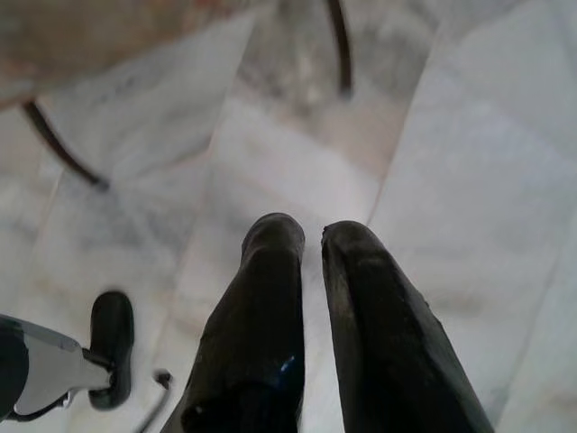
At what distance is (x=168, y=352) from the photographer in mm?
638

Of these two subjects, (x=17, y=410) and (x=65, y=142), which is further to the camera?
(x=65, y=142)

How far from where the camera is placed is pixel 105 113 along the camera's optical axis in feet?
2.170

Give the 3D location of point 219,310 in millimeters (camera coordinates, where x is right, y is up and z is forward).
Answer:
(-13, -19, 72)

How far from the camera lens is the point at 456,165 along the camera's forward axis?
63.9cm

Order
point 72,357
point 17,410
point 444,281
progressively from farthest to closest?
point 444,281, point 72,357, point 17,410

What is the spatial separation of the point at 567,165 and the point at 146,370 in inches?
32.64

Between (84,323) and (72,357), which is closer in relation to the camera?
(72,357)

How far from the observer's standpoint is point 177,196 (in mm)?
650

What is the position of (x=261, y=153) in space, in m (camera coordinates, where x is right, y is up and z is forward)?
(-0.043, 0.104, 0.647)

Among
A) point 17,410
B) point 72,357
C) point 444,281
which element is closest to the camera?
point 17,410

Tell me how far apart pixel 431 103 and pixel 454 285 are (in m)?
0.323

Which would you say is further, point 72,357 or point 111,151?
point 111,151

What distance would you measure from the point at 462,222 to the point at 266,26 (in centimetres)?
49.2

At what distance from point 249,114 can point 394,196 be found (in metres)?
0.295

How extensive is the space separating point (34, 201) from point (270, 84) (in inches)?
18.84

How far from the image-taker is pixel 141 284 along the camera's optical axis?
647 mm

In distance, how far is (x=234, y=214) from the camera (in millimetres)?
644

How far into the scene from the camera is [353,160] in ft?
2.104

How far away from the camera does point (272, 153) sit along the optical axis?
646 mm

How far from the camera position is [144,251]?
64.9 cm

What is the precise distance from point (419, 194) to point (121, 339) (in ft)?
1.854

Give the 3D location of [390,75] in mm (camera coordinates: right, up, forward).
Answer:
(187, 245, 647)
